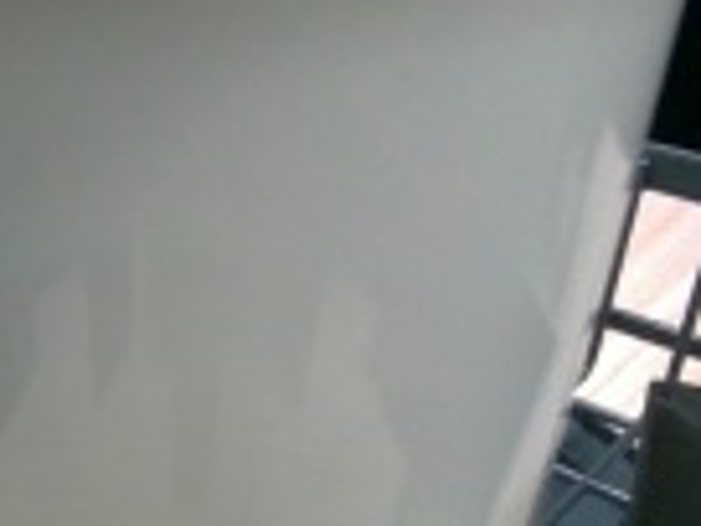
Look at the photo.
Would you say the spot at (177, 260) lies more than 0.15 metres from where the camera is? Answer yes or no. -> no
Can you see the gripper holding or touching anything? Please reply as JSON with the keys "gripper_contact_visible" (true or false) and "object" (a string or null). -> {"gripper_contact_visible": false, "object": null}
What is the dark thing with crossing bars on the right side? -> A dark grid-like frame
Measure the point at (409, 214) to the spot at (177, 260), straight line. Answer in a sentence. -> Measured point to point, the point at (409, 214) and the spot at (177, 260) are 0.016 metres apart.
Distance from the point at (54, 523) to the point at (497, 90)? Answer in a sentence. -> Taking depth into account, the point at (497, 90) and the point at (54, 523) are 0.045 metres apart.
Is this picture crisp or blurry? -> It is quite blurry, with soft edges and little fine detail.
